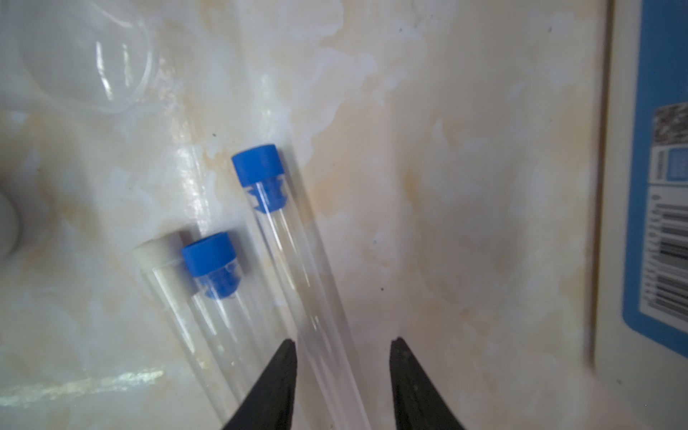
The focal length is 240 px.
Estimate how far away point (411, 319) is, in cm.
10.9
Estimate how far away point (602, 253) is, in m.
0.11
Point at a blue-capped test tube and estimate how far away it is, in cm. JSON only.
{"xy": [259, 167], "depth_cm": 8.0}
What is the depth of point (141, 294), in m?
0.09
